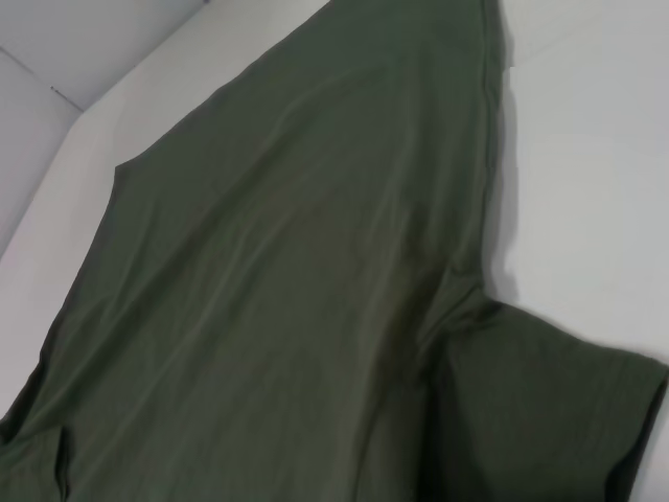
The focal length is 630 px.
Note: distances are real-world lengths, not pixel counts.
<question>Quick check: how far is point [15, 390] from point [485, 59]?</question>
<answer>Approximately 55cm</answer>
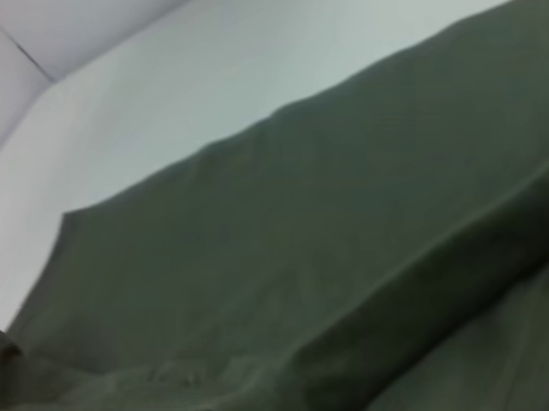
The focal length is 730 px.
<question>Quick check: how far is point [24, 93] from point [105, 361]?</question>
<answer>Approximately 83cm</answer>
